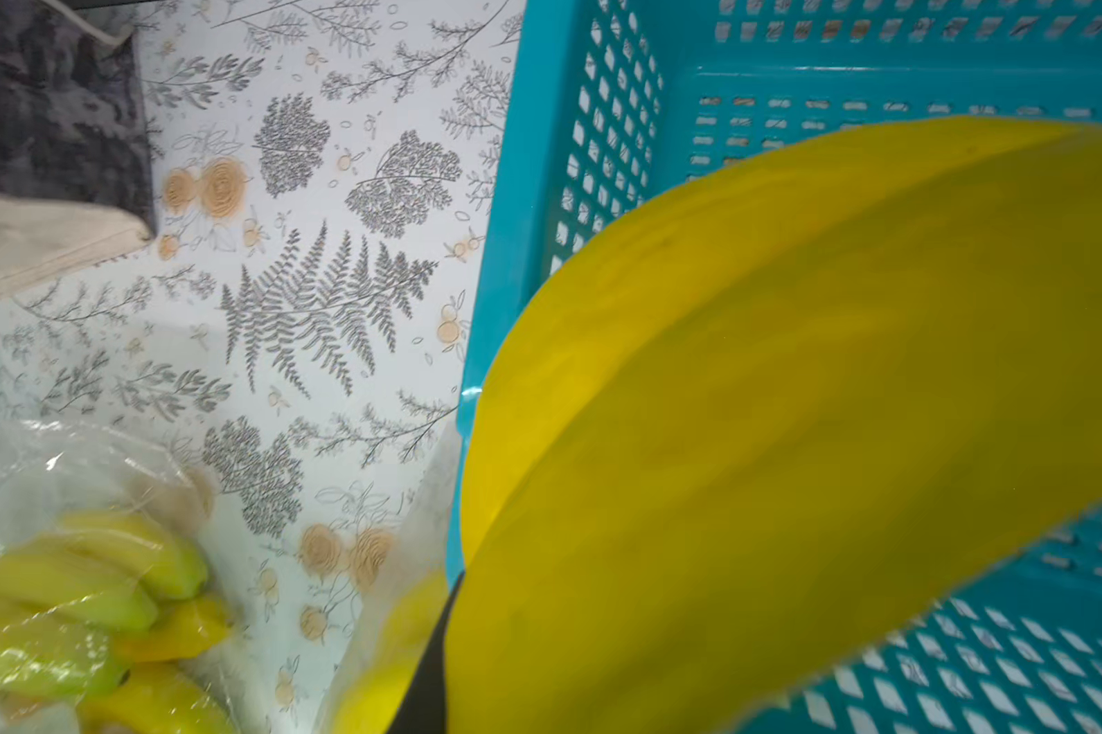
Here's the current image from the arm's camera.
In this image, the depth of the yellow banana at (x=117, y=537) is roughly 0.264 m.
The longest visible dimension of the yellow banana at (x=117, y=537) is 0.084 m.
